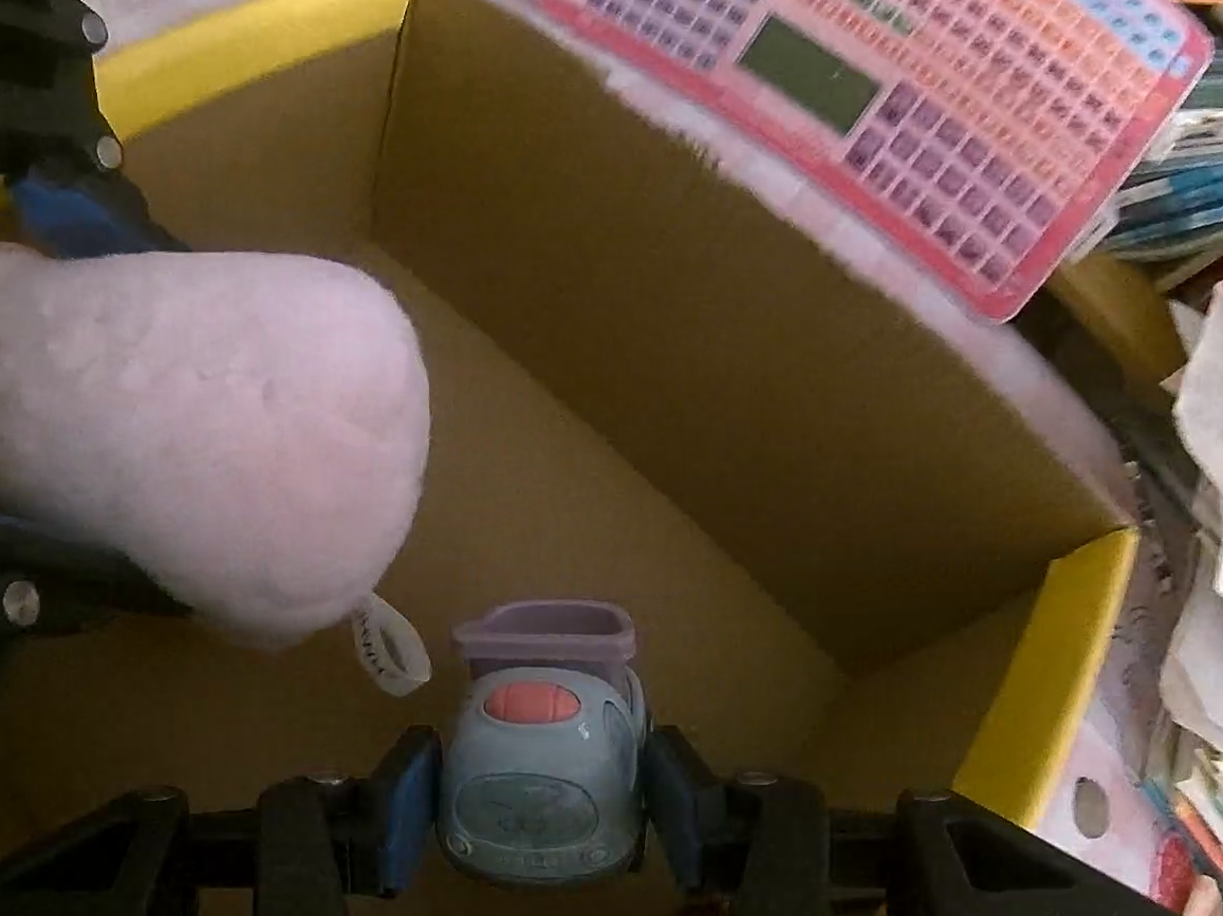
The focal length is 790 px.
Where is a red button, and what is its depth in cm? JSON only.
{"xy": [520, 704], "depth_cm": 13.4}
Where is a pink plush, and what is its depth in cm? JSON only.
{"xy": [221, 417], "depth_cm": 11.5}
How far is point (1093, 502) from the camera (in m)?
0.146
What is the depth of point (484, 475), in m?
0.243
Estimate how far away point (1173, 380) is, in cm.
27.0
